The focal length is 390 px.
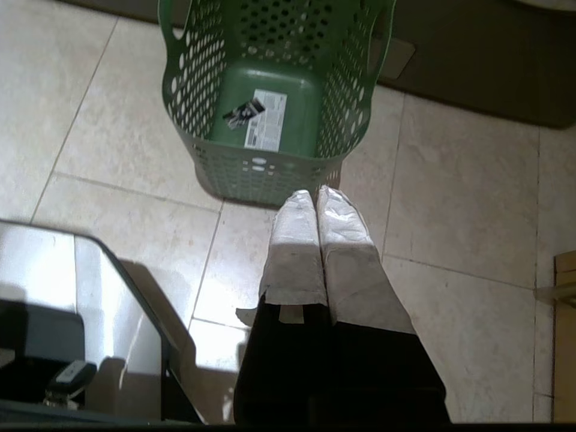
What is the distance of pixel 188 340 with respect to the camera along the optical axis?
706 millimetres

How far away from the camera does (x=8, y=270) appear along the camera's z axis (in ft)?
1.50

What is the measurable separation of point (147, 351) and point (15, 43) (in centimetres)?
76.6

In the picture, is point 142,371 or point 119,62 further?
point 119,62

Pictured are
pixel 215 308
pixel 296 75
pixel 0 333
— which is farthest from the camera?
pixel 296 75

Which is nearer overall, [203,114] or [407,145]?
[203,114]

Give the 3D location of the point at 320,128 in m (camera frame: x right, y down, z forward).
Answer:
(0.066, -0.185, 0.816)

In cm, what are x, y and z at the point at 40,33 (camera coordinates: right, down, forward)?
(-54.4, -40.1, 83.1)

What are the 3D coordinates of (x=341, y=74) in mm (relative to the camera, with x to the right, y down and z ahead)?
(98, -261, 713)

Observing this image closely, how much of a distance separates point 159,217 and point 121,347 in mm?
344

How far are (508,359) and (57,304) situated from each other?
817 millimetres

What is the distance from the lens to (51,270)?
1.520 ft

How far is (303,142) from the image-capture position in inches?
32.80

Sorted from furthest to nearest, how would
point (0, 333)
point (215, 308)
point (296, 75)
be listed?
1. point (296, 75)
2. point (215, 308)
3. point (0, 333)

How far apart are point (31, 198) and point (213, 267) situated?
375 millimetres

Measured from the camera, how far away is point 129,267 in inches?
28.59

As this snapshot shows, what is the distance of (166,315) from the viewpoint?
28.03 inches

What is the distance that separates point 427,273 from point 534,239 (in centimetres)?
27.1

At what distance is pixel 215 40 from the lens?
717 millimetres

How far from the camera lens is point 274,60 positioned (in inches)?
33.41

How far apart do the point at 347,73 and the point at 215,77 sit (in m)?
0.28

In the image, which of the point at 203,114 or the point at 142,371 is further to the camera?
the point at 203,114

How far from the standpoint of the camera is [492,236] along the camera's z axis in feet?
2.77
